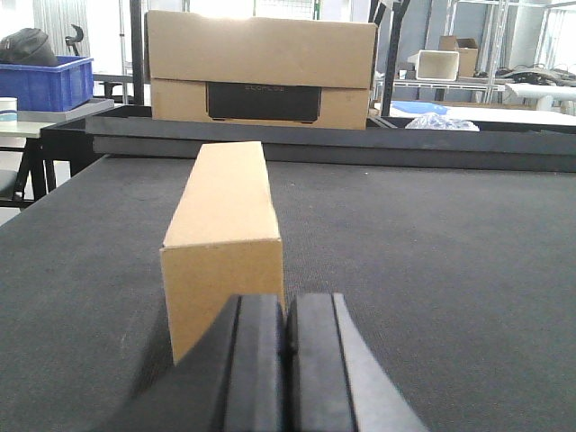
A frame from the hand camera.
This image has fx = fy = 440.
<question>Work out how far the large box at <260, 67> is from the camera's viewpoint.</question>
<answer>Roughly 93.8 cm from the viewpoint.</answer>
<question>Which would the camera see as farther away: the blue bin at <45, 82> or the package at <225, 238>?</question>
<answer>The more distant is the blue bin.</answer>
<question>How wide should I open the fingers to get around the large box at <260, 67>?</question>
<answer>Looks like 21.3 cm.</answer>
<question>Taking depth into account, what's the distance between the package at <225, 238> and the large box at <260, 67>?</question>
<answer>Best guess: 79.7 cm.</answer>
